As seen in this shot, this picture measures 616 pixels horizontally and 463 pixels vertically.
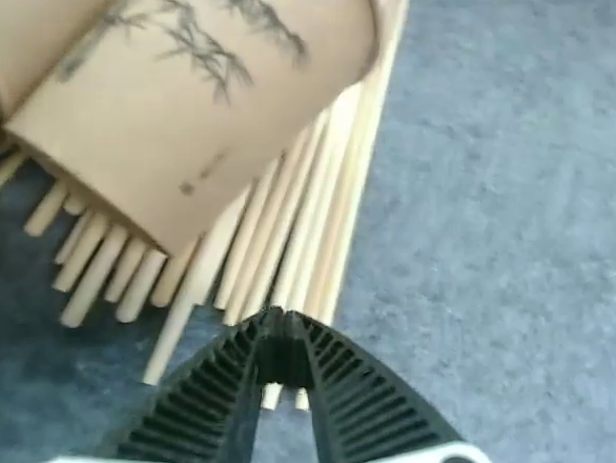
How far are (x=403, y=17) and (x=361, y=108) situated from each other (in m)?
0.059

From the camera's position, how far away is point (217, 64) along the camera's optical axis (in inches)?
4.46

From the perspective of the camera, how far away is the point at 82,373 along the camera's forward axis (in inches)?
5.41

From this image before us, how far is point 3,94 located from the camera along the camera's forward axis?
0.365 feet

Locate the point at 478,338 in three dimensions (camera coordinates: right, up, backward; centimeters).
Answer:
(6.3, -3.9, -17.3)

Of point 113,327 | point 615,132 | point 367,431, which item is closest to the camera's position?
point 367,431

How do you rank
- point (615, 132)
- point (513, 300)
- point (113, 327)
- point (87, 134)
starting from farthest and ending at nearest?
point (615, 132), point (513, 300), point (113, 327), point (87, 134)

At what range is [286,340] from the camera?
11.3cm

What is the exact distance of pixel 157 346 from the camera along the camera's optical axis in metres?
0.144

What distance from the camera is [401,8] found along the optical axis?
216mm

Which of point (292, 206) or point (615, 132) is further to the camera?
point (615, 132)

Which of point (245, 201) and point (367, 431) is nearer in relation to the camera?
point (367, 431)

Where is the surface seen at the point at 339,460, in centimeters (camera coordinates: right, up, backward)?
(0.5, -3.8, -7.9)

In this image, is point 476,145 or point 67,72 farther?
point 476,145

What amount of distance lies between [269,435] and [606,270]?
153 mm

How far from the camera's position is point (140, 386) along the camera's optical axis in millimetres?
140

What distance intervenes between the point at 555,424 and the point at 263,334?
122mm

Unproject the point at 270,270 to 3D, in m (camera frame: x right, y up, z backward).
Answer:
(-0.013, -0.013, -0.160)

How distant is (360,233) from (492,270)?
0.182 feet

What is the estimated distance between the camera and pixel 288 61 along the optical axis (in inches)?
4.80

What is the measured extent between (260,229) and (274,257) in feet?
0.036

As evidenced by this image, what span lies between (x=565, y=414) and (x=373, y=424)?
12.3 centimetres

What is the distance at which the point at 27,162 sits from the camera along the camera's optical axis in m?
0.153
